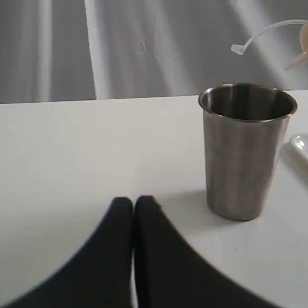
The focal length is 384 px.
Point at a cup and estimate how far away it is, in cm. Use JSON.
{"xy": [245, 150], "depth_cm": 32.9}
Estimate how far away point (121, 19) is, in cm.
78.1
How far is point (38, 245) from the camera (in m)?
0.36
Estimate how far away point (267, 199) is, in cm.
40.2
